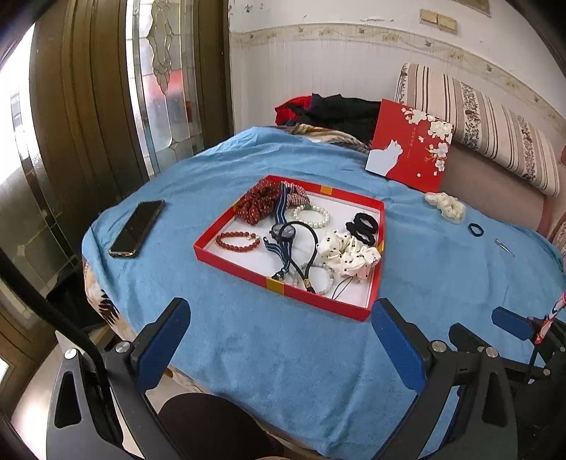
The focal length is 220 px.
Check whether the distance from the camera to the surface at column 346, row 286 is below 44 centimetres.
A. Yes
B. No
A.
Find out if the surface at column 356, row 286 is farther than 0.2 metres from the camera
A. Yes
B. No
A.
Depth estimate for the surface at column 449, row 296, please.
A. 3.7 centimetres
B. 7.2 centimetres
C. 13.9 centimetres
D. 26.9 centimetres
D.
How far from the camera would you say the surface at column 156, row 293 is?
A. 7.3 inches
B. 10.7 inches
B.
